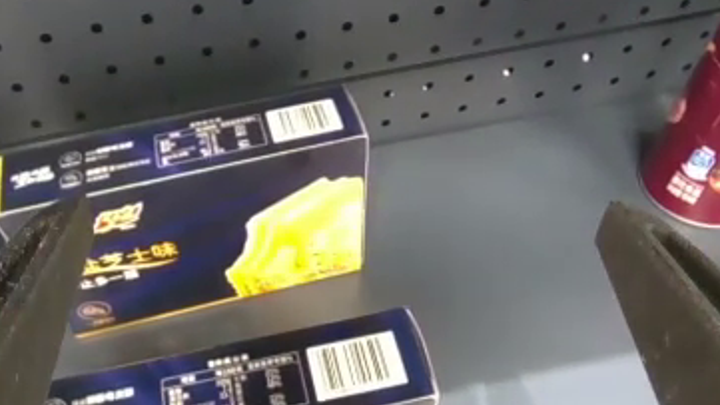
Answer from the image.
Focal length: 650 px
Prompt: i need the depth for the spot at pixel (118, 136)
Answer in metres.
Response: 0.278 m

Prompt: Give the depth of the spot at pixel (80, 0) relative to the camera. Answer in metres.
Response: 0.298 m

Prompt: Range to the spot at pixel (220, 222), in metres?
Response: 0.293 m

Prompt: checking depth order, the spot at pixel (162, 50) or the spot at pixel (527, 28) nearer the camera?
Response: the spot at pixel (162, 50)

